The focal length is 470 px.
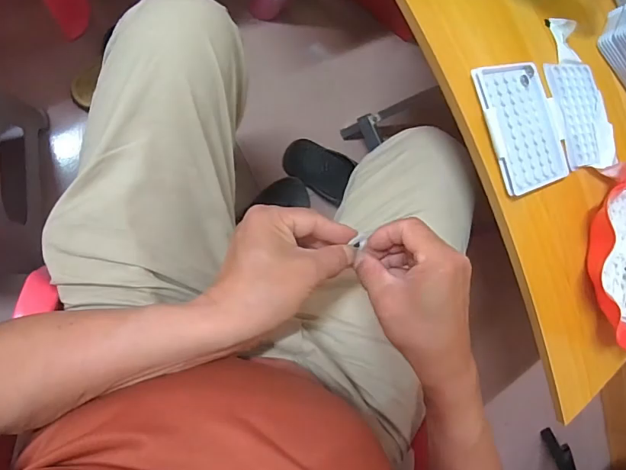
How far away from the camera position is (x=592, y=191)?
49.3cm

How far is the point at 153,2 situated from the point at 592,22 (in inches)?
21.90

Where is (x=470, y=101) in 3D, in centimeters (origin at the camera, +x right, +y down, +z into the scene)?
(15.3, -13.0, 42.6)

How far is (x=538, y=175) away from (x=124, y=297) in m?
0.412

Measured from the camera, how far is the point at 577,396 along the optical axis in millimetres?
482

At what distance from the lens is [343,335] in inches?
17.77

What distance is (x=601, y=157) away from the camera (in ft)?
1.605

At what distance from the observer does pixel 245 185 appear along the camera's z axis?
879mm

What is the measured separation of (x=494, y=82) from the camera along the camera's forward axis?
1.404 ft

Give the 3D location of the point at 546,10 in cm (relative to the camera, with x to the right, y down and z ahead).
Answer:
(29.2, -28.4, 48.8)

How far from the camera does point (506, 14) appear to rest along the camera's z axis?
1.501 feet

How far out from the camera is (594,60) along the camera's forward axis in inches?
20.35

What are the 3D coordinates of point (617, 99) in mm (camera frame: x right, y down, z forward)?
(414, -189, 524)

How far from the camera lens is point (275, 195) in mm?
883

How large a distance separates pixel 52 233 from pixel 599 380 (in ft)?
2.046

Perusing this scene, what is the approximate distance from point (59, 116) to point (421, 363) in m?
0.764
